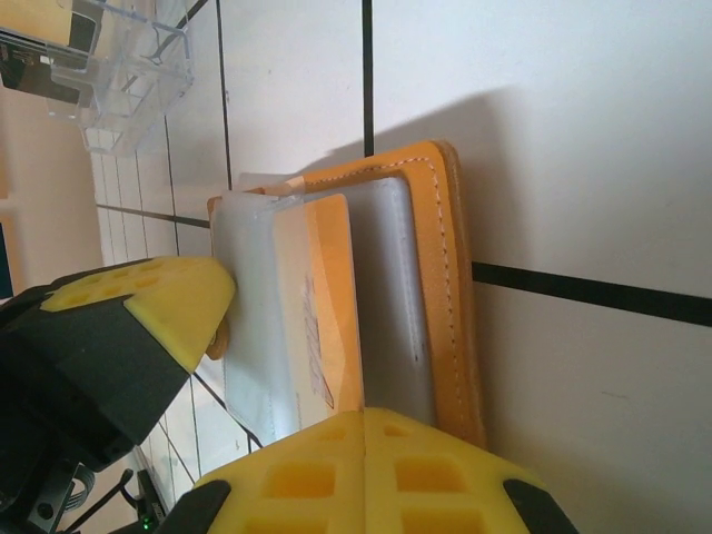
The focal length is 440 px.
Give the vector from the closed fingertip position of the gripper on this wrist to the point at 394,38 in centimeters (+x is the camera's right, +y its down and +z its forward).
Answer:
(0.7, -8.8, 0.8)

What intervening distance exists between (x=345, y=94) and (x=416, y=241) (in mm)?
57

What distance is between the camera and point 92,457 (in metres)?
0.16

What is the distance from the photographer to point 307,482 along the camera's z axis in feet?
0.23

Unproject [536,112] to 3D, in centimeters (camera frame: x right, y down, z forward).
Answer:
(3.1, -2.7, 7.6)

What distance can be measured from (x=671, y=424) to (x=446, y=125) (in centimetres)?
6.6

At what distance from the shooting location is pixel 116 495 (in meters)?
0.52

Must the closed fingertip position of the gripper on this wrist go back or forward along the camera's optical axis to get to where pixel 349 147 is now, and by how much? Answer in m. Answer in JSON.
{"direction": "forward", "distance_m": 0.027}

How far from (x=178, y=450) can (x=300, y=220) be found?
1.094 ft

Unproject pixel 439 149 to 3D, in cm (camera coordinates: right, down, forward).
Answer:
(1.5, -2.2, 7.9)

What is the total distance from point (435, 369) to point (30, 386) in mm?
141

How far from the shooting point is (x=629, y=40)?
6.3 centimetres

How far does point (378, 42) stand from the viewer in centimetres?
10.5

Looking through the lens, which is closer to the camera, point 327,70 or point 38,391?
point 327,70

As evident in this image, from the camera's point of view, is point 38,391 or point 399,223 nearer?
point 399,223

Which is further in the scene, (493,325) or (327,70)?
(327,70)

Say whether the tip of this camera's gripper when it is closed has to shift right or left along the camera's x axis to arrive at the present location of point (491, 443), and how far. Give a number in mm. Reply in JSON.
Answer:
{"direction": "right", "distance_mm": 27}

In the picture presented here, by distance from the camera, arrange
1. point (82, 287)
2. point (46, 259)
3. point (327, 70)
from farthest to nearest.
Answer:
point (46, 259) → point (82, 287) → point (327, 70)

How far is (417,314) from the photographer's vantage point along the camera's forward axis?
0.08m

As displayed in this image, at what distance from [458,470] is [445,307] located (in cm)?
2.7

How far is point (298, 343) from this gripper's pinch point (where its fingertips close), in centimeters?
2.8

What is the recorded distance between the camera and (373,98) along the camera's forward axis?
4.31 inches

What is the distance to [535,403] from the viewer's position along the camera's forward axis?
3.28 inches

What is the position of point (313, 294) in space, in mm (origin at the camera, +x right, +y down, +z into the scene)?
(-10, 5, 99)

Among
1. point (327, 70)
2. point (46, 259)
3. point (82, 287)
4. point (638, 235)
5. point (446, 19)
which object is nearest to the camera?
point (638, 235)

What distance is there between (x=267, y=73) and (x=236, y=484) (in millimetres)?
134

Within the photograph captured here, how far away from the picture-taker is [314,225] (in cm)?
9.4
